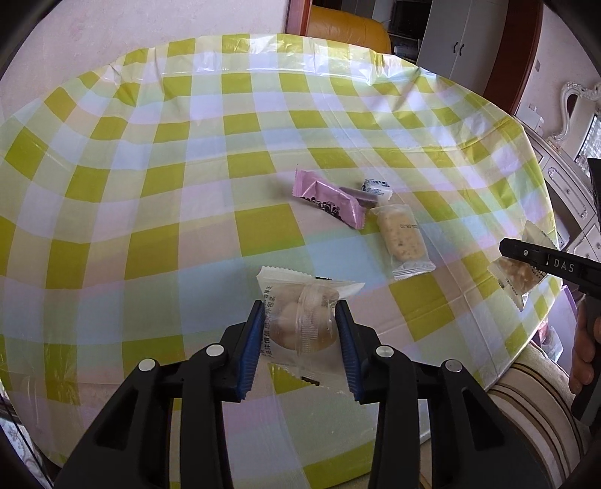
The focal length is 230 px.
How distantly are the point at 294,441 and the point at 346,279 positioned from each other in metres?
0.13

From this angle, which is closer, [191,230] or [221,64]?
[191,230]

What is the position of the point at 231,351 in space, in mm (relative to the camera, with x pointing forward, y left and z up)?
(75, 25, -36)

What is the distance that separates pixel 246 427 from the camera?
0.376ft

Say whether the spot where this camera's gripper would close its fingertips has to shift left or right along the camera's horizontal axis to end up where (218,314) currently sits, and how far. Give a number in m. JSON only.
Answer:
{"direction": "left", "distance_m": 0.061}

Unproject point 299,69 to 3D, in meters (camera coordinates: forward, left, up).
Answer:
(0.370, 0.004, 0.372)

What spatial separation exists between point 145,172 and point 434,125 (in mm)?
539

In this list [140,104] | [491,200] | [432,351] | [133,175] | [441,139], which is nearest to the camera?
[432,351]

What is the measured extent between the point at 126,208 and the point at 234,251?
14.9 cm

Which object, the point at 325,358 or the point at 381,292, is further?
the point at 381,292

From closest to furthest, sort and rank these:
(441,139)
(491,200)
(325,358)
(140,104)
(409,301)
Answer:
(325,358) < (409,301) < (140,104) < (491,200) < (441,139)

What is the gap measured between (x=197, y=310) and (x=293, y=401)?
9.5 centimetres

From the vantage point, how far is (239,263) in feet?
0.61

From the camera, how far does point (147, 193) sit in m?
0.22

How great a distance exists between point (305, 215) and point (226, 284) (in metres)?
0.10

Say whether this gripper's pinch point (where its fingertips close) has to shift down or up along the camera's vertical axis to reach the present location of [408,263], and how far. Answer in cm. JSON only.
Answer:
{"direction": "up", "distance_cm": 2.3}

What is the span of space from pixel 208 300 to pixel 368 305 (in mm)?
126

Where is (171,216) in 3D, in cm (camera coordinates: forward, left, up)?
(20.9, 13.2, 3.5)

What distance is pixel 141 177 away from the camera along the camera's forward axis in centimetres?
23.4

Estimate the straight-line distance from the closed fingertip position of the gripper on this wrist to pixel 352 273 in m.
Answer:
0.08

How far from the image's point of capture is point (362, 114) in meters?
0.39

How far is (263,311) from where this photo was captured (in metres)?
0.10

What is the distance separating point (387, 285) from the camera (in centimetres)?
19.0

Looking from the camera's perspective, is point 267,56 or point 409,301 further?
point 267,56

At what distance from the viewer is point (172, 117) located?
0.29 meters

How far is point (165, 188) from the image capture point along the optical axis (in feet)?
0.76

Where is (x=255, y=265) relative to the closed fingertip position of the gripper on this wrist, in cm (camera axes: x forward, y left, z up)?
(5.6, 3.7, 2.3)
